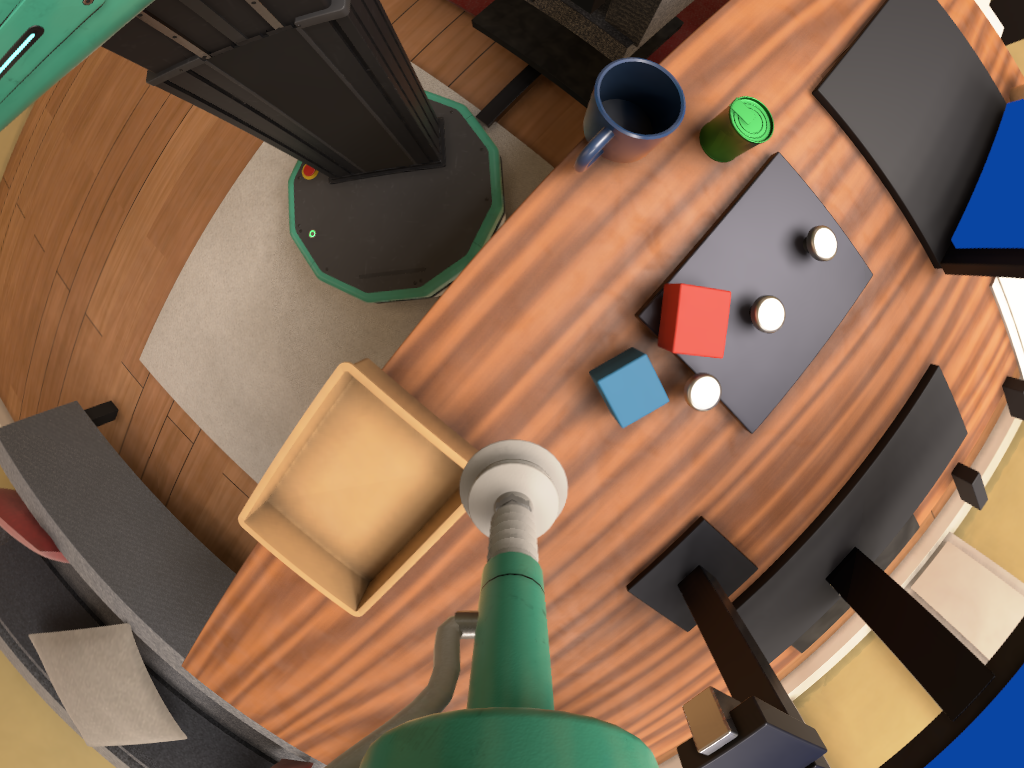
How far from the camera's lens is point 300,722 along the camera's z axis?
22.08 inches

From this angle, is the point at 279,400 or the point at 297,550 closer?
the point at 297,550

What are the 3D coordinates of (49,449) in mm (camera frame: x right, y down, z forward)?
(-1550, 219, 957)

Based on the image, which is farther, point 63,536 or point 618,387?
point 63,536

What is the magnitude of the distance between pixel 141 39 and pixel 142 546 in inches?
56.40

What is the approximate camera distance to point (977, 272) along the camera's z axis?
327 millimetres

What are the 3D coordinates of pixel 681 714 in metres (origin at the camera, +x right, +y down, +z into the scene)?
(0.261, 0.508, 0.541)

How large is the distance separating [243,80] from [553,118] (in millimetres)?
964

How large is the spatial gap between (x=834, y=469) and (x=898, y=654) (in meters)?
0.242

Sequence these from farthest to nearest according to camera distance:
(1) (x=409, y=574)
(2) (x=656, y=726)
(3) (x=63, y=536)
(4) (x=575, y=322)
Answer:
(3) (x=63, y=536) > (2) (x=656, y=726) > (1) (x=409, y=574) > (4) (x=575, y=322)

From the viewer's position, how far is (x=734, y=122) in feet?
1.041

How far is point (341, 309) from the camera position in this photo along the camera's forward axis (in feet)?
4.187

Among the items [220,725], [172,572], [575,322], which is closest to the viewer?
[575,322]

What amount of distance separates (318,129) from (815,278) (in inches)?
30.45

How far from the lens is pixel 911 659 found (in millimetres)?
284

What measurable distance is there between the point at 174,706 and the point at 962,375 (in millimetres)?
2347

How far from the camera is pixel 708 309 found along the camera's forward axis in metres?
0.362

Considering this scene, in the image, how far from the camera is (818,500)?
464mm

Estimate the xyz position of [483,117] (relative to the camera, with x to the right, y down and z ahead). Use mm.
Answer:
(-81, -754, 1142)

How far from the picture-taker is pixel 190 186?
1.210 m

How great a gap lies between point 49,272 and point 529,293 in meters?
2.308

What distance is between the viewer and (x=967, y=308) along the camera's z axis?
1.341 feet
